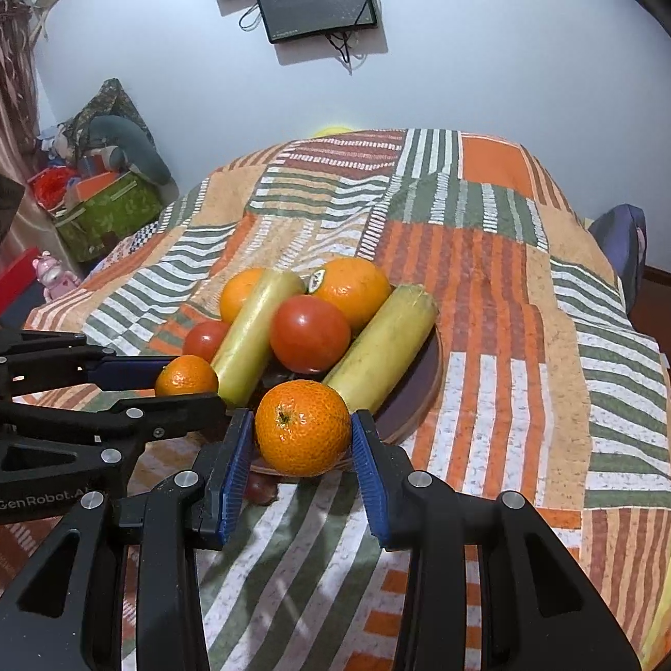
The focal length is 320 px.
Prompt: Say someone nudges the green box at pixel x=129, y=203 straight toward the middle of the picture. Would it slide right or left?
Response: right

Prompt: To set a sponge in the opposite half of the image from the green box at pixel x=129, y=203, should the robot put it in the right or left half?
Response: right

